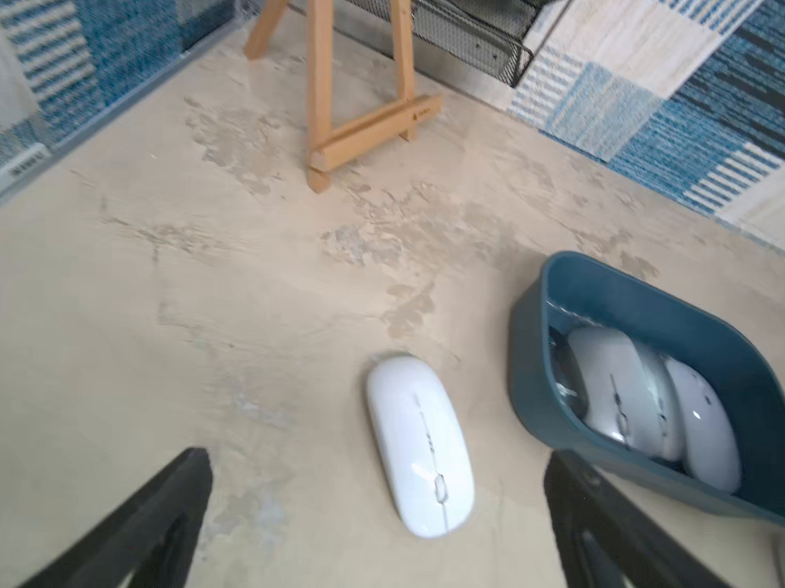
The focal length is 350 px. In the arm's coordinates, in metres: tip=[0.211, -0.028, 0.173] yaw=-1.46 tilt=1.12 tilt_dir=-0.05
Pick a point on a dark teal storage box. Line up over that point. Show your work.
Dark teal storage box: at (580, 286)
Where the gripper would land: (300, 505)
Gap right in the picture ≈ 0.240 m
Gap up in the picture ≈ 0.168 m
Picture right, in the arm's axes = (cos(yaw), sin(yaw)) = (cos(-1.46), sin(-1.46)) = (0.111, -0.994)
Picture up, in the arm's axes = (-sin(yaw), cos(yaw)) = (0.994, 0.111)
Move = gap right × picture right + gap up × picture up = 0.240 × (0.111, -0.994) + 0.168 × (0.994, 0.111) = (0.194, -0.220) m
New position = tip + move = (0.211, -0.028) + (0.194, -0.220) = (0.405, -0.248) m
Distance to move = √(0.194² + (-0.220)²) = 0.293 m
Lined up to begin with (within 0.02 m)? 0.293 ≥ 0.02, so no
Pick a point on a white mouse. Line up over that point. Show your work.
White mouse: at (422, 444)
Where the gripper would land: (300, 505)
Gap right in the picture ≈ 0.071 m
Gap up in the picture ≈ 0.031 m
Picture right, in the arm's axes = (cos(yaw), sin(yaw)) = (cos(-1.46), sin(-1.46)) = (0.111, -0.994)
Picture up, in the arm's axes = (-sin(yaw), cos(yaw)) = (0.994, 0.111)
Move = gap right × picture right + gap up × picture up = 0.071 × (0.111, -0.994) + 0.031 × (0.994, 0.111) = (0.039, -0.067) m
New position = tip + move = (0.211, -0.028) + (0.039, -0.067) = (0.250, -0.095) m
Distance to move = √(0.039² + (-0.067)²) = 0.078 m
Lined up to begin with (within 0.02 m)? 0.078 ≥ 0.02, so no
